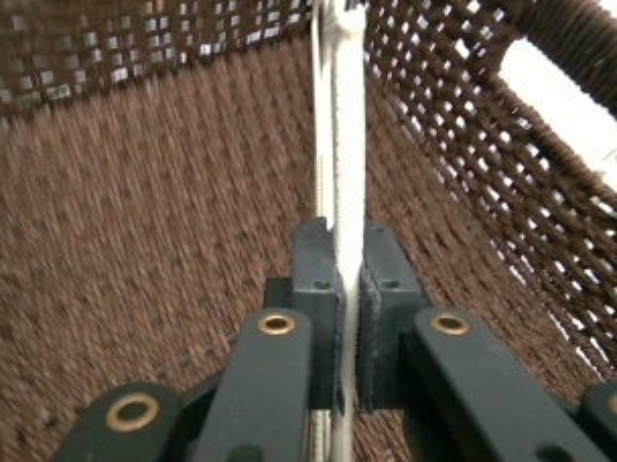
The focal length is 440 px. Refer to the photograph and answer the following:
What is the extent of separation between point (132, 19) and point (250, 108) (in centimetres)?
8.3

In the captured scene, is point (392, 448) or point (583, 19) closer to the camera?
point (583, 19)

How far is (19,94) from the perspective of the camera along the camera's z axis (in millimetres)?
247

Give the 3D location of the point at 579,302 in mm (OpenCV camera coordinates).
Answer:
(125, 33, 208)

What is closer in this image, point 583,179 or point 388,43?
point 583,179

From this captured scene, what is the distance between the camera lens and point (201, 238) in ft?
0.76

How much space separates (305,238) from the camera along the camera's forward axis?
0.337 ft

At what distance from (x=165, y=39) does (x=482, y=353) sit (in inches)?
10.48

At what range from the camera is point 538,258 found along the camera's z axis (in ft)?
0.71

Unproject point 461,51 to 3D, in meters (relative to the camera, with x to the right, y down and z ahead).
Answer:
(0.075, -0.088, 0.217)

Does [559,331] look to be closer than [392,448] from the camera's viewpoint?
No

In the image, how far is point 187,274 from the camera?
0.725 ft

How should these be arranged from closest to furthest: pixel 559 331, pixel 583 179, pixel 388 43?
pixel 583 179 < pixel 559 331 < pixel 388 43

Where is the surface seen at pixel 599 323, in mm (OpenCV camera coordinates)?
(130, 41, 201)

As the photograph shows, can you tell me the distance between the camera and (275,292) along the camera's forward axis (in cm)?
8.8

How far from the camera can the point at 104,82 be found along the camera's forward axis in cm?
26.6

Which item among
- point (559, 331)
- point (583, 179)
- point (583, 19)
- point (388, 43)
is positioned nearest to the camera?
point (583, 19)

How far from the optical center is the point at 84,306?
0.686 feet

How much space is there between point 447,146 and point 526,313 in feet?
0.32

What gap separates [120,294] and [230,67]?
16.3cm

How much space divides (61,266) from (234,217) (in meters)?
0.09

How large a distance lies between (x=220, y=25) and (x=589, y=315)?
26.1cm

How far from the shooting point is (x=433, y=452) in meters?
0.07
